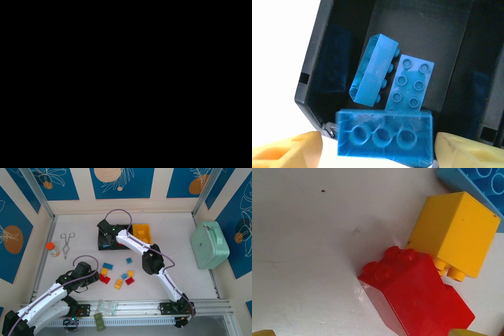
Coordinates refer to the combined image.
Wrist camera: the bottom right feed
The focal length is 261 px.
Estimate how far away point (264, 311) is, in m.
0.134
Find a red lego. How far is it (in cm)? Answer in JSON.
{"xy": [416, 300], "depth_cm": 13.1}
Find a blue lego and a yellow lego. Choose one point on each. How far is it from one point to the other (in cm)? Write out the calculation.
Blue lego: pixel (489, 177), depth: about 15.7 cm
Yellow lego: pixel (455, 233), depth: about 13.7 cm
Offset across the image: about 4.6 cm
Depth offset = 15.7 - 13.7 = 2.0 cm
Distance = sqrt(offset across the image^2 + depth offset^2) = sqrt(4.6^2 + 2.0^2) = 5.0 cm
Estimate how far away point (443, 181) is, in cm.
16.5
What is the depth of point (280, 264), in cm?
13.4
